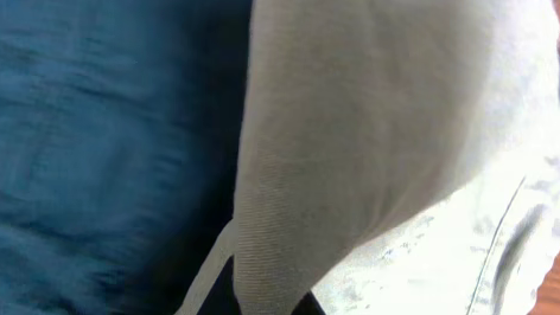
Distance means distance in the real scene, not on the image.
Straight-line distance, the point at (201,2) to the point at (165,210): 11 centimetres.
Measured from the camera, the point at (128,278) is 19 centimetres away.
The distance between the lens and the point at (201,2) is 19 centimetres.
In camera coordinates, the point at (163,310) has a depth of 20 centimetres.
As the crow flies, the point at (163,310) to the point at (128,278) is 3 centimetres.
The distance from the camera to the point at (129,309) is 20 centimetres.
